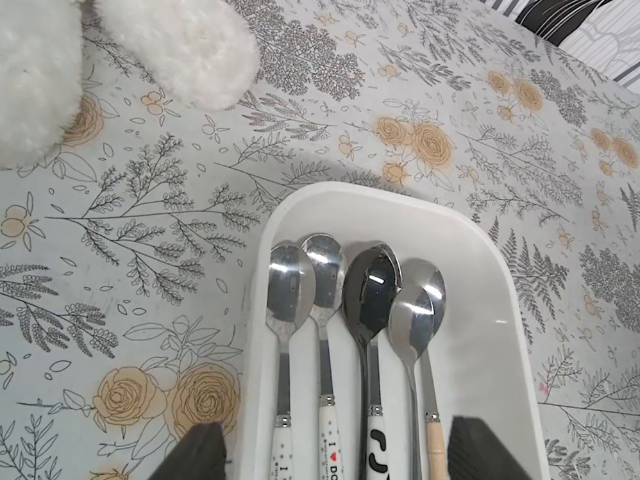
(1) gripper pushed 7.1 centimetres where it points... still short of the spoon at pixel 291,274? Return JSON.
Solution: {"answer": true}
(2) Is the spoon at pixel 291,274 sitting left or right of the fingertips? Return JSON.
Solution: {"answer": "left"}
